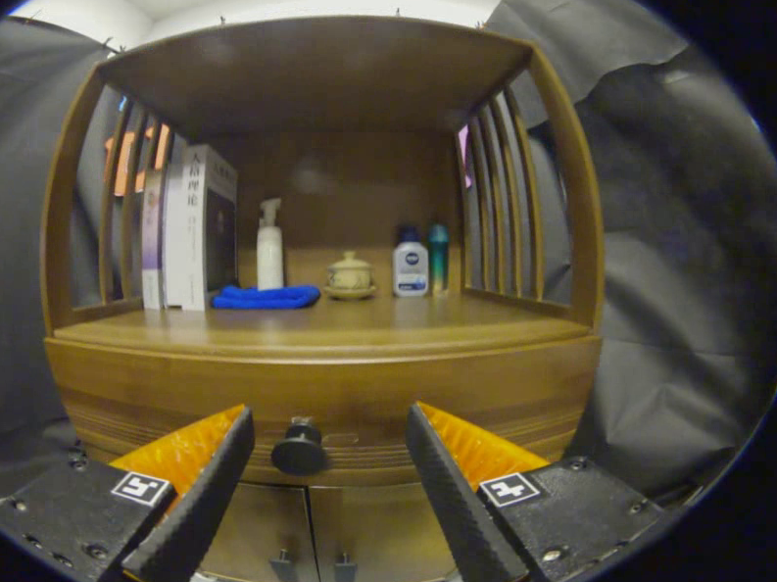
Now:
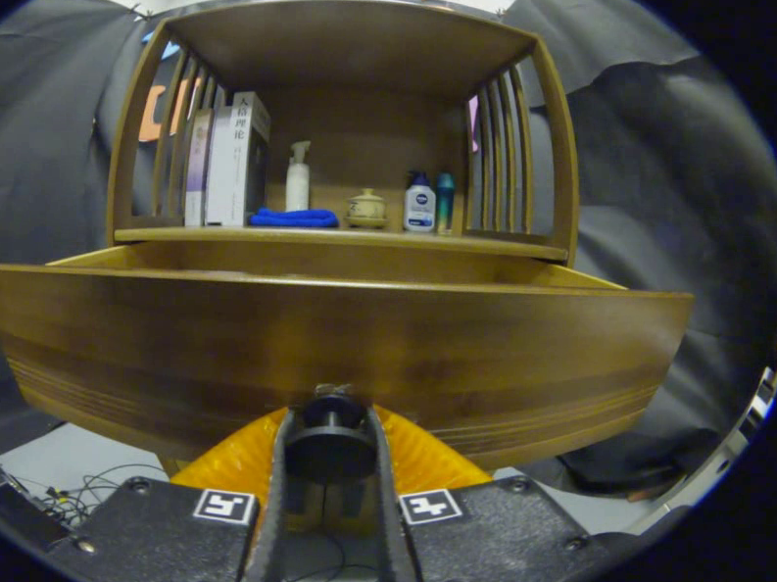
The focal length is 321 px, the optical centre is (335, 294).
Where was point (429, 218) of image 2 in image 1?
[422, 281]
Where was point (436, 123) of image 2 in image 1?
[423, 163]
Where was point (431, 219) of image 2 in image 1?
[424, 281]
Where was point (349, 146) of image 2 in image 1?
[326, 199]
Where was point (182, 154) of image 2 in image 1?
[134, 224]
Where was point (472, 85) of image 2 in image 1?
[462, 113]
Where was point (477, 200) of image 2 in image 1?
[476, 251]
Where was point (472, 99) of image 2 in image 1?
[462, 130]
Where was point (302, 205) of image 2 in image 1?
[275, 276]
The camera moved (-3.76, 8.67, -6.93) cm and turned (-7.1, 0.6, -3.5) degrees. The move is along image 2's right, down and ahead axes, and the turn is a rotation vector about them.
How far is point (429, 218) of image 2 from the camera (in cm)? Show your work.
In image 1: (422, 281)
Lens distortion: too large to triangulate
Depth by eye ≈ 61.8 cm
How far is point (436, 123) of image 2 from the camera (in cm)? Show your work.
In image 1: (423, 163)
Lens distortion: too large to triangulate
Depth by eye ≈ 59.4 cm
